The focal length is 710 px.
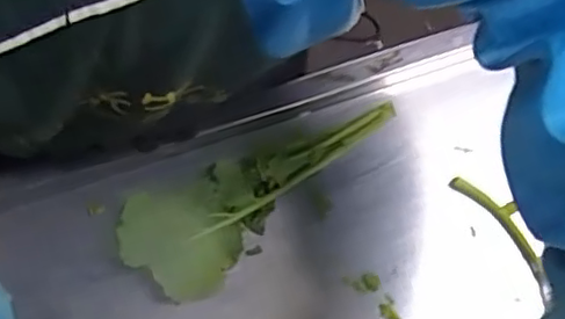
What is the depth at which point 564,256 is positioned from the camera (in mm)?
291

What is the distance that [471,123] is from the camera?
62.1cm

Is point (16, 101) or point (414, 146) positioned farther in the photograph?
point (414, 146)

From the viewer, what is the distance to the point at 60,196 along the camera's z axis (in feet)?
1.97

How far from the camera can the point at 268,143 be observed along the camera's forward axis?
60.1 centimetres

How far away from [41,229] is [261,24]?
1.119 ft

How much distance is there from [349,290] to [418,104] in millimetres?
173

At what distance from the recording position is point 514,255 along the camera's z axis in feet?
1.99

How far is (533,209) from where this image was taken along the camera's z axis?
325mm

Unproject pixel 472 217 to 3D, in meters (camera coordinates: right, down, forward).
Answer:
(0.163, 0.050, 0.614)

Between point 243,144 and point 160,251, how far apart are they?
11.2 cm

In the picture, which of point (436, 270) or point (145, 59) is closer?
point (145, 59)

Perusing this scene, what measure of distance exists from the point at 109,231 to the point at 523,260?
35.2 cm

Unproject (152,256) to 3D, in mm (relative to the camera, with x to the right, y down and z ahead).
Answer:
(-102, 76, 559)

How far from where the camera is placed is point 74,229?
598mm

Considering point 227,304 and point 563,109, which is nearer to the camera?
point 563,109

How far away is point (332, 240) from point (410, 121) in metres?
0.13

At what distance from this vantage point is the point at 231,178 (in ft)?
1.94

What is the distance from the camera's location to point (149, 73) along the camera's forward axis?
0.34m

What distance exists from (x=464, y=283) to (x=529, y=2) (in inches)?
13.91

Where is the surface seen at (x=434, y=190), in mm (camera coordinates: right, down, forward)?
(132, 27, 620)
